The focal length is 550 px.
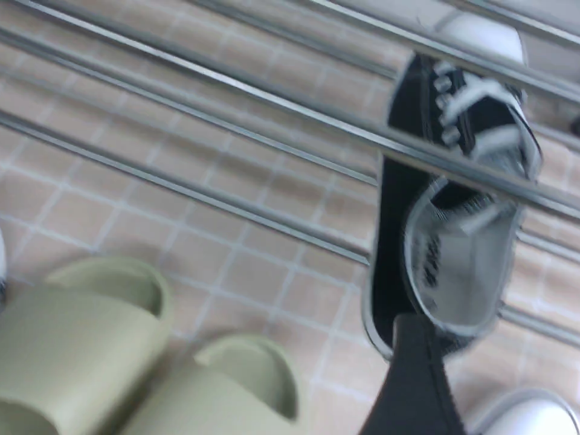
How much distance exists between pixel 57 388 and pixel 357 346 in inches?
7.76

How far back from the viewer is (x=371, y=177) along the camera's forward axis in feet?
1.49

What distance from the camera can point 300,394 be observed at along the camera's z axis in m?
0.36

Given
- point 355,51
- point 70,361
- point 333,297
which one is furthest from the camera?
point 355,51

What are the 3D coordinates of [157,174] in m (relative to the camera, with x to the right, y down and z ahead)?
(-0.106, -0.034, 0.453)

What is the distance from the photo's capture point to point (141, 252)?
1.391ft

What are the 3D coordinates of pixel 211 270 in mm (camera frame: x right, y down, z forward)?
(-59, 40, 419)

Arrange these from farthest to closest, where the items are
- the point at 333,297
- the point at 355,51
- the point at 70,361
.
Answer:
the point at 355,51
the point at 333,297
the point at 70,361

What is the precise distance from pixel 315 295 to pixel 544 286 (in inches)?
7.11

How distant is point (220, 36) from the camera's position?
0.52 m

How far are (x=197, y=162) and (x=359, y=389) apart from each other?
0.726 feet

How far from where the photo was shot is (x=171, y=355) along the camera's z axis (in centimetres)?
38.9

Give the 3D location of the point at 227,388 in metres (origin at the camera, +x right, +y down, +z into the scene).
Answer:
(-0.038, 0.105, 0.337)

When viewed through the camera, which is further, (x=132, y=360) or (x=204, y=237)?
(x=204, y=237)

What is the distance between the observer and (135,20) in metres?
0.52

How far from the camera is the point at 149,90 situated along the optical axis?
486mm

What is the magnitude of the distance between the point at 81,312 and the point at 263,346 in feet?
0.38

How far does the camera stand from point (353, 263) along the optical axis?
424 millimetres

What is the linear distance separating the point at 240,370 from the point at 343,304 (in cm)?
9.2

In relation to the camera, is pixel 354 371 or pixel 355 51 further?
pixel 355 51

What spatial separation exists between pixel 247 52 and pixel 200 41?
4.4 centimetres

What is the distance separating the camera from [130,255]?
423 millimetres

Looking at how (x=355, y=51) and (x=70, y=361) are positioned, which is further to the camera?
(x=355, y=51)
